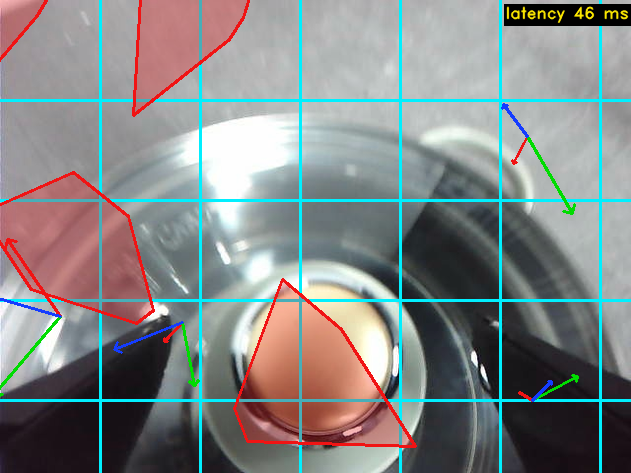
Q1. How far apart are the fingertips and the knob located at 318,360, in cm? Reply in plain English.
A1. 1.4 cm away.

